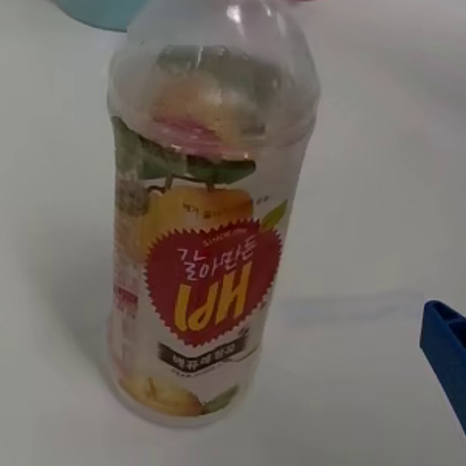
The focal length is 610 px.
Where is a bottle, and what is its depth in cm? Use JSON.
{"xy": [212, 110], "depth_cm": 17.1}
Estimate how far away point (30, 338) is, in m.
0.28
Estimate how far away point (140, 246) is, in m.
0.21
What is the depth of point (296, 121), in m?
0.18
